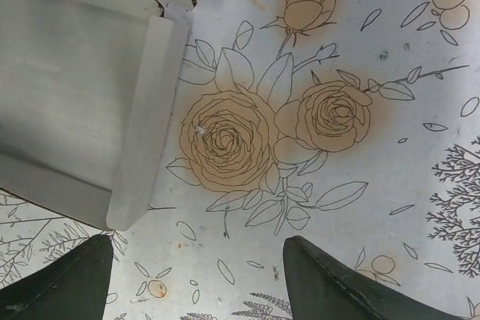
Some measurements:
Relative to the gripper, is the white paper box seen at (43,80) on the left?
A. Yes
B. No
A

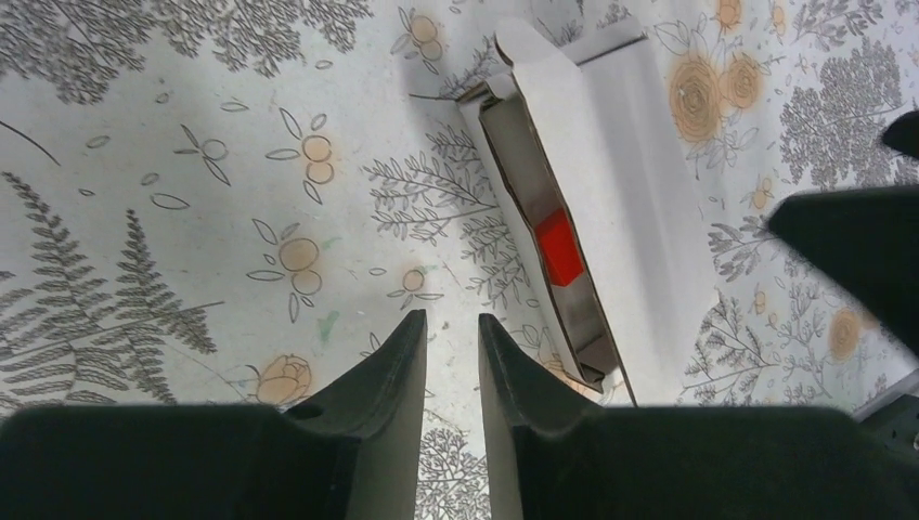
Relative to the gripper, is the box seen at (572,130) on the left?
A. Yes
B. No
B

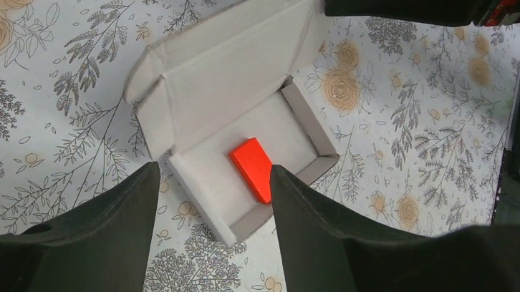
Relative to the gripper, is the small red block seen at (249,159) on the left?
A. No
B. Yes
A

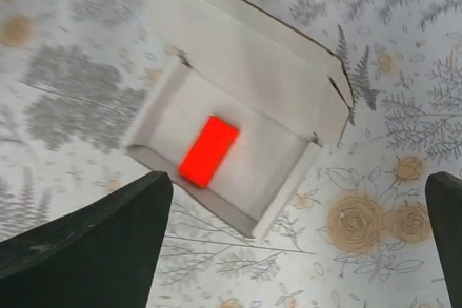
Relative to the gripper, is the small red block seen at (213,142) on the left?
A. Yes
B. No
A

